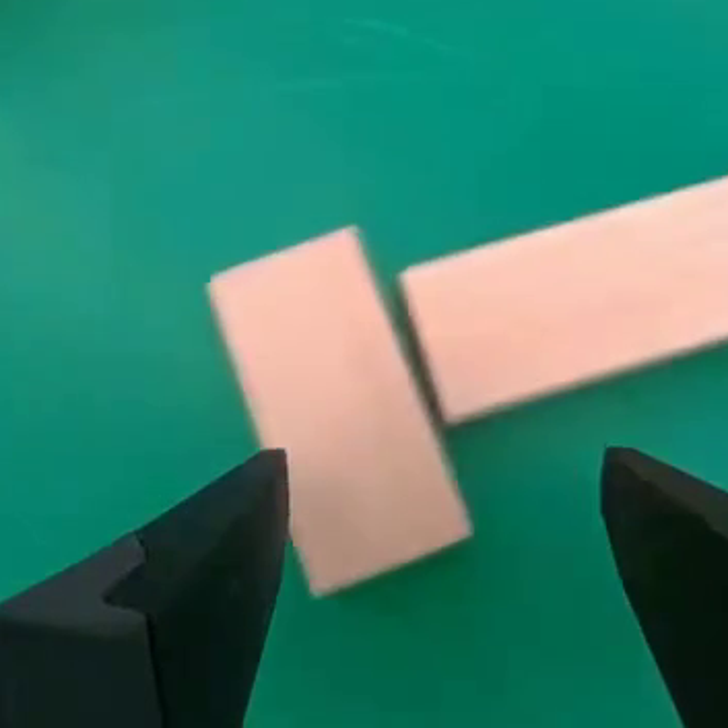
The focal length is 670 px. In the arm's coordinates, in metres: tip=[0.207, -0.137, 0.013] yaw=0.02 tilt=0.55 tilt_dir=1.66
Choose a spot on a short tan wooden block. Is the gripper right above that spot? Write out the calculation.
Short tan wooden block: at (337, 407)
Spot straight below the gripper: (445, 474)
Error right in the image ≈ -0.018 m
Error up in the image ≈ 0.011 m
Image right, in the arm's axes = (cos(yaw), sin(yaw)) = (cos(0.02), sin(0.02)) = (1.000, 0.020)
Image up, in the arm's axes = (-sin(yaw), cos(yaw)) = (-0.020, 1.000)
Move = error right × image right + error up × image up = -0.018 × (1.000, 0.020) + 0.011 × (-0.020, 1.000) = (-0.018, 0.011) m
New position = tip + move = (0.207, -0.137) + (-0.018, 0.011) = (0.189, -0.126) m
Length of the move = √((-0.018)² + 0.011²) = 0.021 m
Lined up (within 0.02 m)? 0.021 ≥ 0.02, so no
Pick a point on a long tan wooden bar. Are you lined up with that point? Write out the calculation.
Long tan wooden bar: at (714, 262)
Spot straight below the gripper: (445, 474)
Error right in the image ≈ 0.046 m
Error up in the image ≈ 0.035 m
Image right, in the arm's axes = (cos(yaw), sin(yaw)) = (cos(0.02), sin(0.02)) = (1.000, 0.020)
Image up, in the arm's axes = (-sin(yaw), cos(yaw)) = (-0.020, 1.000)
Move = error right × image right + error up × image up = 0.046 × (1.000, 0.020) + 0.035 × (-0.020, 1.000) = (0.045, 0.036) m
New position = tip + move = (0.207, -0.137) + (0.045, 0.036) = (0.252, -0.101) m
Length of the move = √(0.045² + 0.036²) = 0.058 m
Lined up (within 0.02 m)? 0.058 ≥ 0.02, so no
